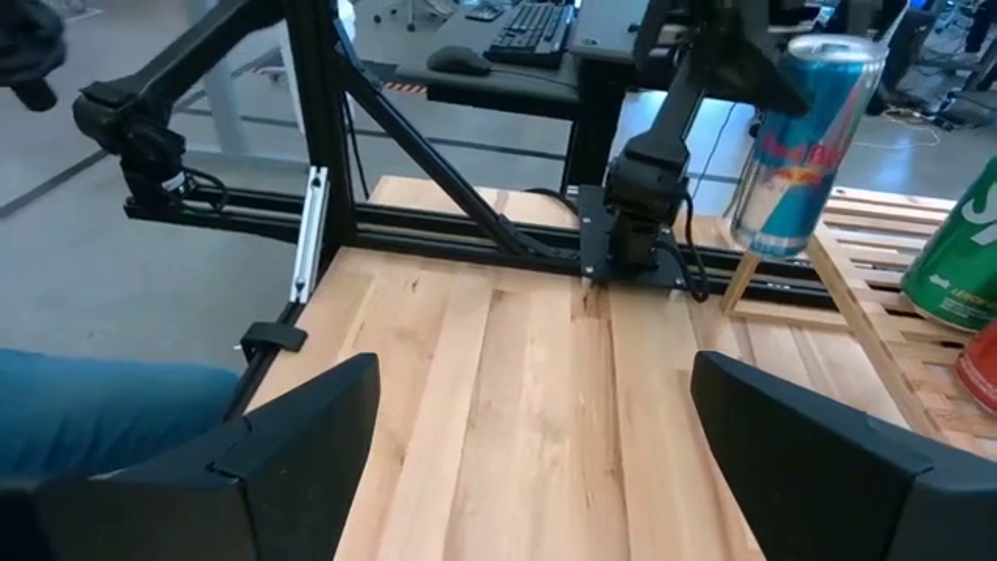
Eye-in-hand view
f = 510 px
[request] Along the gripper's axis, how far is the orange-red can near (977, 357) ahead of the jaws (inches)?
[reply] About 6.3 in along the axis.
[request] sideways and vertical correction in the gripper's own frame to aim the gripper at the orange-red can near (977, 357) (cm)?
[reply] It's 26.9 cm right and 8.6 cm down.
